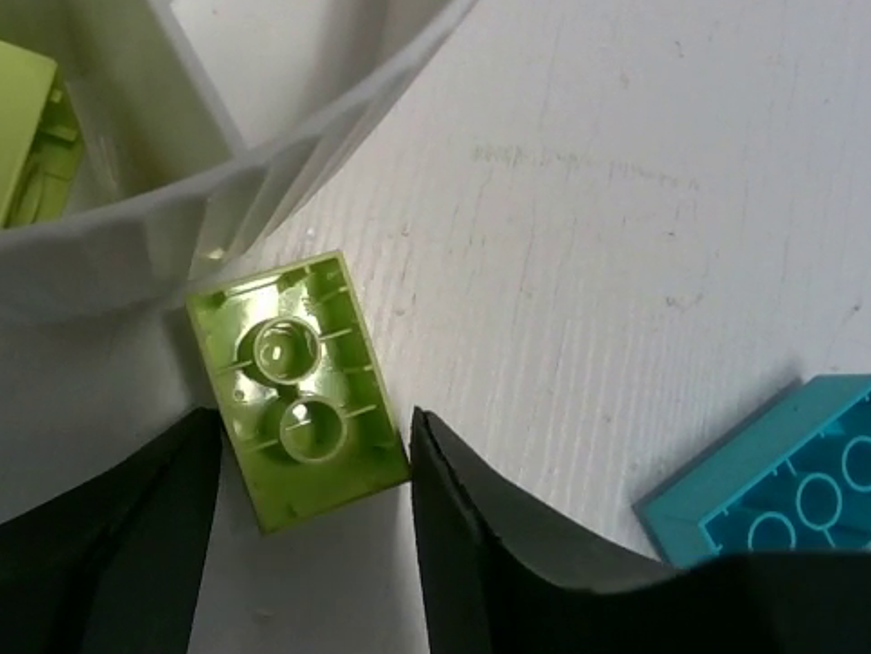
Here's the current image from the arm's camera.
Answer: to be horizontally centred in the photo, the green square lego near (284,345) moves right.
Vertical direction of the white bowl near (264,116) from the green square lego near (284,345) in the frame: up
